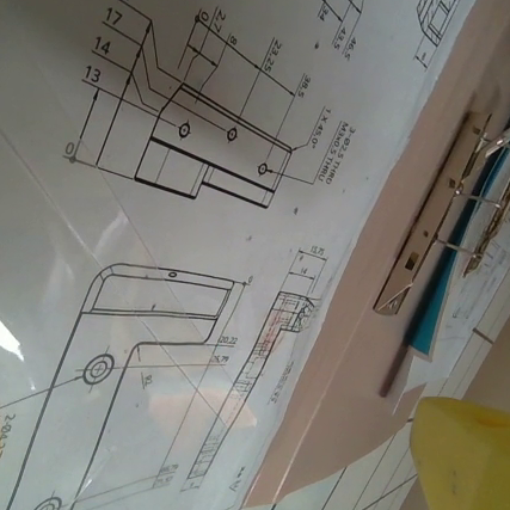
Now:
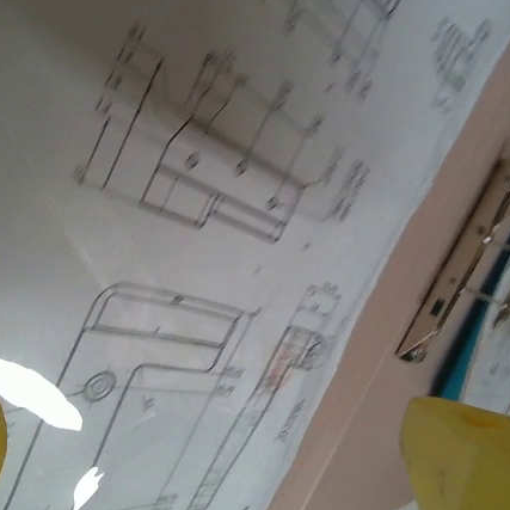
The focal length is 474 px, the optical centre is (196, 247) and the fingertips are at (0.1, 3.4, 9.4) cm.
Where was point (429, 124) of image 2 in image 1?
[408, 81]
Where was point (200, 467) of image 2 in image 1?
[198, 436]
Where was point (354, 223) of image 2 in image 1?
[338, 185]
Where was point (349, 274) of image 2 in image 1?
[334, 235]
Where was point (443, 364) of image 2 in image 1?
[414, 313]
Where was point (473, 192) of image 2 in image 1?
[444, 146]
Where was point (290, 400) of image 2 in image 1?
[282, 363]
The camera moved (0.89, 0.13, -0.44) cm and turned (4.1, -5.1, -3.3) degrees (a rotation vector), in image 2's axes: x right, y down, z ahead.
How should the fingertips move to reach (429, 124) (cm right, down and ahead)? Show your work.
Match in image 1: (408, 81)
Lens distortion: small
Without the rotation = (408, 81) rotated by (-4.1, 5.1, 3.3) degrees = (464, 125)
Parallax in x = 464 - 429 = 35 px
Pixels from centre = 464 - 196 = 268 px
Depth = (focal length * move right - pixels from centre * move ahead) / parallax = (474 * 0.89 - 268 * (-0.44)) / 35 = (421.86 - (-117.92)) / 35 = 539.78 / 35 = 15.4 cm
Right of the camera = (x - centre x) * depth / focal length = (429 - 196) * 15.4 / 474 = 7.6 cm
Down from the camera = (y - centre y) * depth / focal length = (124 - 247) * 15.4 / 474 = -4.0 cm
From the fingertips = (right, down, depth) - fingertips = (7.6, -4.0, 15.4) - (0.1, 3.4, 9.4) = (7.5, -7.4, 6.0) cm
If I closed now, would that point be between the fingertips? no
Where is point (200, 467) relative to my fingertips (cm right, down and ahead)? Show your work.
Match in image 1: (198, 436)
Lens distortion: small
Without the rotation = (198, 436) rotated by (-4.1, 5.1, 3.3) degrees = (229, 478)
Parallax in x = 229 - 200 = 29 px
Pixels from centre = 229 - 196 = 33 px
Depth = (focal length * move right - pixels from centre * move ahead) / parallax = (474 * 0.89 - 33 * (-0.44)) / 29 = (421.86 - (-14.52)) / 29 = 436.38 / 29 = 15.0 cm
Right of the camera = (x - centre x) * depth / focal length = (200 - 196) * 15.0 / 474 = 0.1 cm
Down from the camera = (y - centre y) * depth / focal length = (467 - 247) * 15.0 / 474 = 7.0 cm
From the fingertips = (right, down, depth) - fingertips = (0.1, 7.0, 15.0) - (0.1, 3.4, 9.4) = (0.0, 3.6, 5.6) cm
If I closed now, would that point be between the fingertips? no
